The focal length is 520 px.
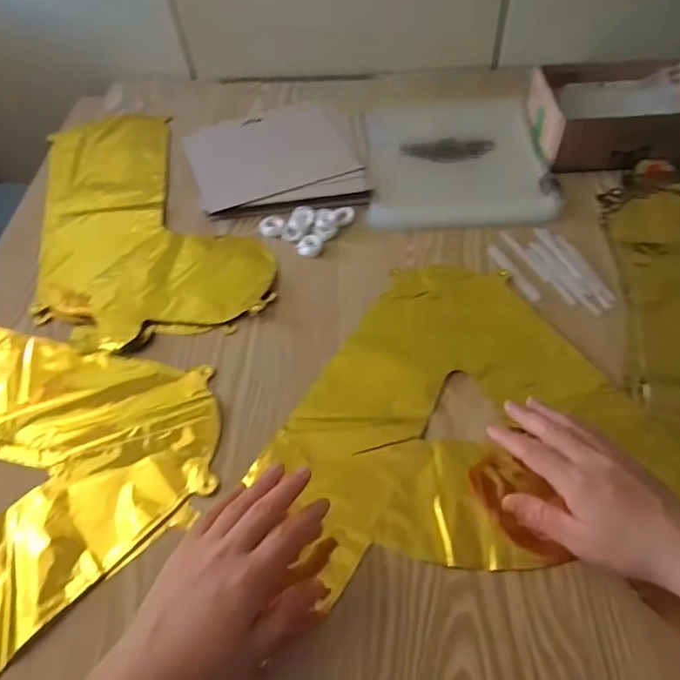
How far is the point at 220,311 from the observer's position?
0.52 metres

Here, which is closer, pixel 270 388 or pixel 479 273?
pixel 270 388

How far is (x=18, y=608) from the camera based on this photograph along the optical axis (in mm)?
377

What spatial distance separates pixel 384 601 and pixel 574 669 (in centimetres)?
12.4

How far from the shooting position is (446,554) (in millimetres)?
382

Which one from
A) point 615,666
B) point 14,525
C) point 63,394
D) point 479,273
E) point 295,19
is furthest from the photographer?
point 295,19

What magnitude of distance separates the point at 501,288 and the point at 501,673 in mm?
324

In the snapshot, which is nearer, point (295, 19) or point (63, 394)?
point (63, 394)

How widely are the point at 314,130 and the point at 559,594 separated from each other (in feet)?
1.93

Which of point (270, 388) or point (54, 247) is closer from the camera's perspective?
point (270, 388)

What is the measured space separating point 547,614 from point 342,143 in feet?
1.81

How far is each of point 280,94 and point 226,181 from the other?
8.39 inches

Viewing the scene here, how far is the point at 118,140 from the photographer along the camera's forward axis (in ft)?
2.31

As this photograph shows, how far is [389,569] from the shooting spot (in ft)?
1.25

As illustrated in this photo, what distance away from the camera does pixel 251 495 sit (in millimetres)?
360

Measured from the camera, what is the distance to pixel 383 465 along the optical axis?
42.3 centimetres

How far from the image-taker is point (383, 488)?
413 millimetres

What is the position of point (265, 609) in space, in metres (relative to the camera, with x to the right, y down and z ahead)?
(-0.044, 0.157, 0.314)

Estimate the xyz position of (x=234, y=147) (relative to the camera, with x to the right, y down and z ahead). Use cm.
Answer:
(-13.8, -25.4, 67.0)

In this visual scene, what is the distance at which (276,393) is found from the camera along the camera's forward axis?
0.47m

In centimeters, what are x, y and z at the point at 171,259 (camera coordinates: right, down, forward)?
(-18.6, -8.9, 57.0)

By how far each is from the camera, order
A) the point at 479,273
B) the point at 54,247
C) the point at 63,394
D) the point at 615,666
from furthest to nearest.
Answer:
the point at 54,247, the point at 479,273, the point at 63,394, the point at 615,666

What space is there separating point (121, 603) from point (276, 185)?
1.508 feet
